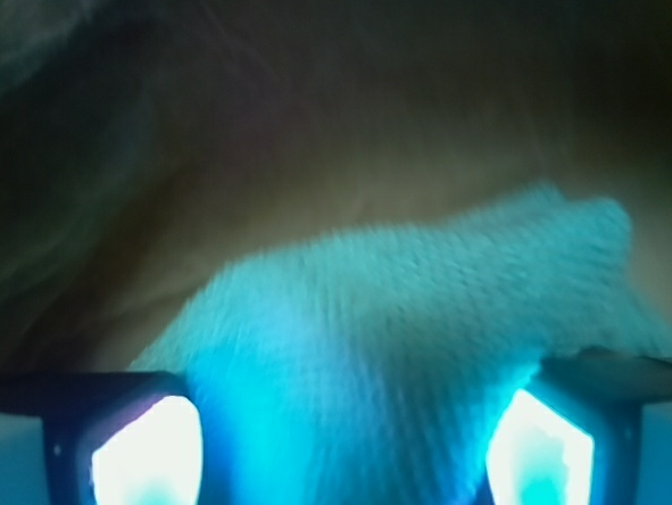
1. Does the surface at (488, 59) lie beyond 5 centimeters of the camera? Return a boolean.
true
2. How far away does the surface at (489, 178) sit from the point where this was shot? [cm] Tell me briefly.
That's 9.0 centimeters.
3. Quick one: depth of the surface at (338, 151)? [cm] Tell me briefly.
Depth: 8.8 centimeters.
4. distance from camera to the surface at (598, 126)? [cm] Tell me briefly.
The camera is 8.7 centimeters from the surface at (598, 126).
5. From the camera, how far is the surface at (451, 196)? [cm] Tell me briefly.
Looks like 8.8 centimeters.
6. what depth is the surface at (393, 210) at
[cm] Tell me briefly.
The camera is 8.7 centimeters from the surface at (393, 210).
